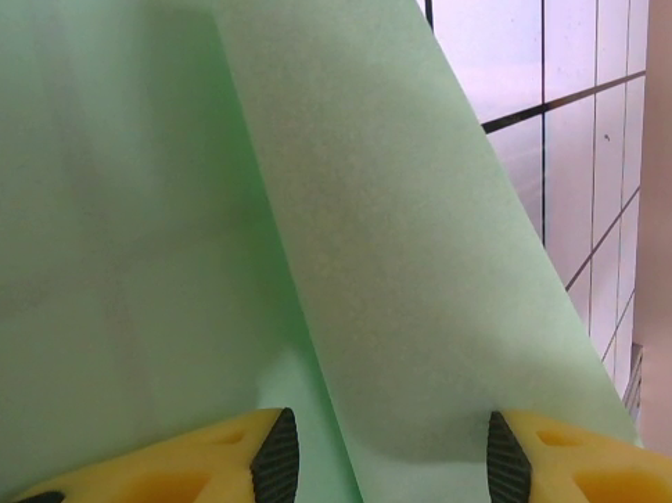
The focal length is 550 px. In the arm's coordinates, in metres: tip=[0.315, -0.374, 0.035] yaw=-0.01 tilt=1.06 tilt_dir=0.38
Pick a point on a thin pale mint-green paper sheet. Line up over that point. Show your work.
Thin pale mint-green paper sheet: at (444, 322)
Spot straight below the gripper: (392, 434)
Error right in the picture: about 0.002 m
Error up in the picture: about 0.021 m
Picture right, in the arm's axes = (cos(yaw), sin(yaw)) = (cos(-0.01), sin(-0.01)) = (1.000, -0.010)
Picture up, in the arm's axes = (-sin(yaw), cos(yaw)) = (0.010, 1.000)
Move = error right * picture right + error up * picture up = 0.002 * (1.000, -0.010) + 0.021 * (0.010, 1.000) = (0.002, 0.021) m
Goal = tip + move = (0.315, -0.374) + (0.002, 0.021) = (0.317, -0.353) m
Length of the move = sqrt(0.002^2 + 0.021^2) = 0.021 m
Lined up to begin with (within 0.02 m)? 0.021 >= 0.02, so no
